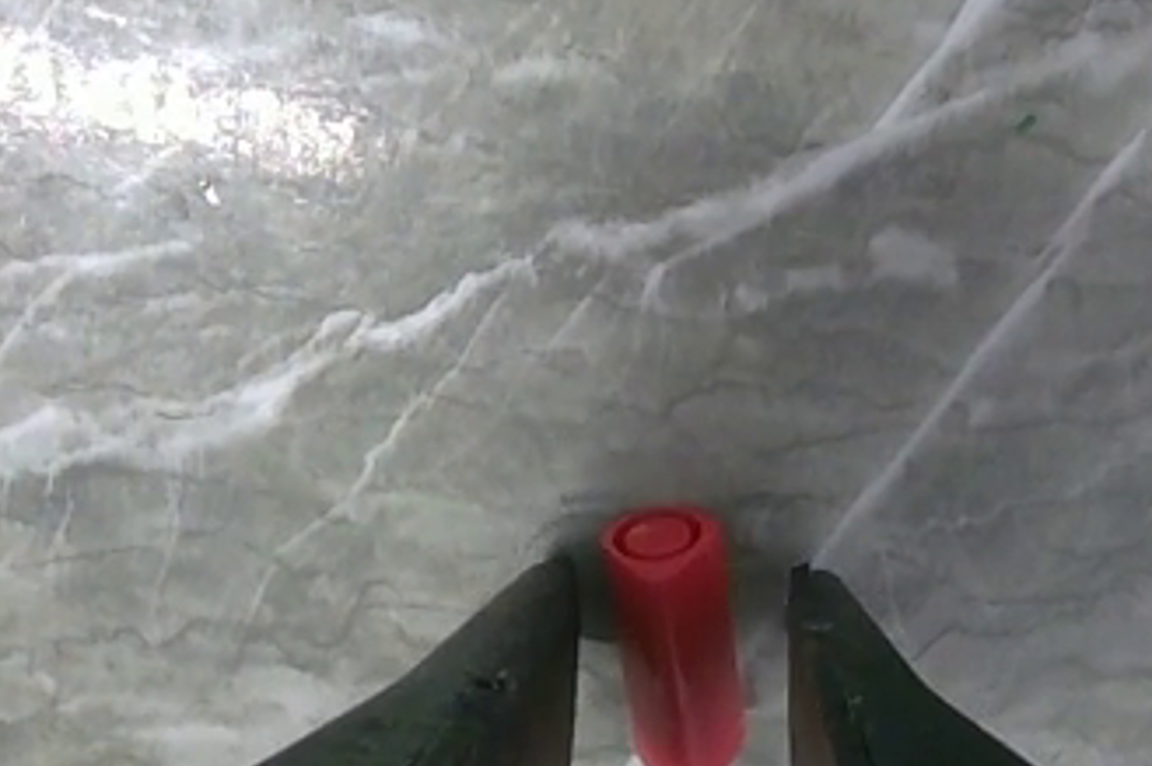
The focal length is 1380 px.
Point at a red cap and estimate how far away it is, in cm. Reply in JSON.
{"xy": [670, 652], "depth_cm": 14.6}
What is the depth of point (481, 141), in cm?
12.5
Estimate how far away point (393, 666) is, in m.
0.16
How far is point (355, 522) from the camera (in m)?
0.15
